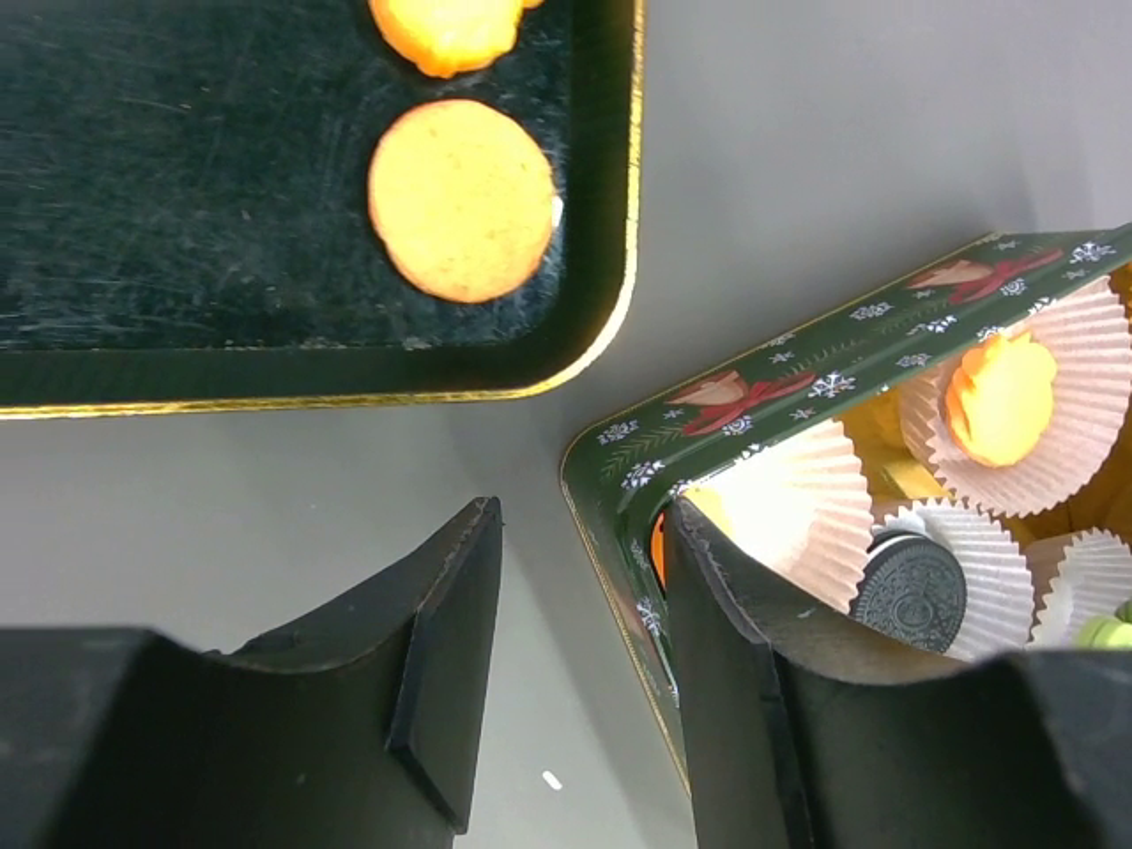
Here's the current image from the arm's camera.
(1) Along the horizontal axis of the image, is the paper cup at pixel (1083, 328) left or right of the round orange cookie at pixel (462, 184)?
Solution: right
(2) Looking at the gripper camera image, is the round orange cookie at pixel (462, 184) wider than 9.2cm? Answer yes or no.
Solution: No.
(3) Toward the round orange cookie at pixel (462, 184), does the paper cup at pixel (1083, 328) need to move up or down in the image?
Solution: up
